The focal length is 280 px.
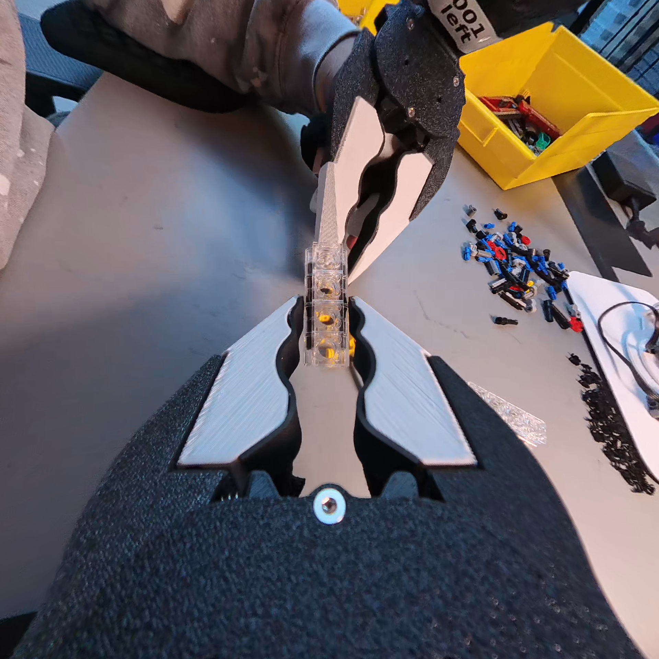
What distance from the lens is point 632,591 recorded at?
185mm

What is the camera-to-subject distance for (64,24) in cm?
24.2

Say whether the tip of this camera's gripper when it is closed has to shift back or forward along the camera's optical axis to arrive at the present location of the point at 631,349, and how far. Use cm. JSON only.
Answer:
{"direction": "forward", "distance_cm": 13.3}

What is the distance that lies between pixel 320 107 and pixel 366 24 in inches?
11.70

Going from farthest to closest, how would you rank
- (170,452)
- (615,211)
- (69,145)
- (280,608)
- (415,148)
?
1. (615,211)
2. (69,145)
3. (415,148)
4. (170,452)
5. (280,608)

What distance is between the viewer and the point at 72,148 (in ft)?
0.68

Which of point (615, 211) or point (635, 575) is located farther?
point (615, 211)

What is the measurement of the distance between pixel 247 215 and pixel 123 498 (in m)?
0.22

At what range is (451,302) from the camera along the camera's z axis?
0.833 ft

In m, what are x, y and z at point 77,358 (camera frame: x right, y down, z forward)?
(-0.139, 0.016, 0.152)

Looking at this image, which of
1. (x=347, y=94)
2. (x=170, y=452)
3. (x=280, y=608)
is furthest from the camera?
(x=347, y=94)

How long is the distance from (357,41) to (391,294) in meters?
0.16

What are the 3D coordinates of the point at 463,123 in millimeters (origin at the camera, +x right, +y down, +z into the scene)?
(177, -271, 364)

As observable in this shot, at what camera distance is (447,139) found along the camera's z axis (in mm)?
190

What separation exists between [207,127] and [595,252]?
0.49 metres

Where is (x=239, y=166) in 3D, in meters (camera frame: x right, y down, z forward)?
(-0.082, -0.148, 0.251)

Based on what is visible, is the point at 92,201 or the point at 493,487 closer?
the point at 493,487

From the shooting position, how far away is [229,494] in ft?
0.20

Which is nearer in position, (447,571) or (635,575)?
(447,571)

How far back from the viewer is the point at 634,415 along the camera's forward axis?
252 mm

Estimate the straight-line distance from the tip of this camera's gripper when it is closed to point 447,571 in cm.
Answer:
12.2

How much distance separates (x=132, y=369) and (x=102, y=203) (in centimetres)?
12.9

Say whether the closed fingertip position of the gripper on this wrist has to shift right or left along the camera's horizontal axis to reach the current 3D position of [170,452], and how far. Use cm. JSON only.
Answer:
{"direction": "left", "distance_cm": 3.7}

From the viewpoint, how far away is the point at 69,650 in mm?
37

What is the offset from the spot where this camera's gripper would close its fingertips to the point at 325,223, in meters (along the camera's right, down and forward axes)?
(-0.002, -0.050, 0.015)

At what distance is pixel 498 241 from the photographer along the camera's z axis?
309 millimetres

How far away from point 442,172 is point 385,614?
0.742 ft
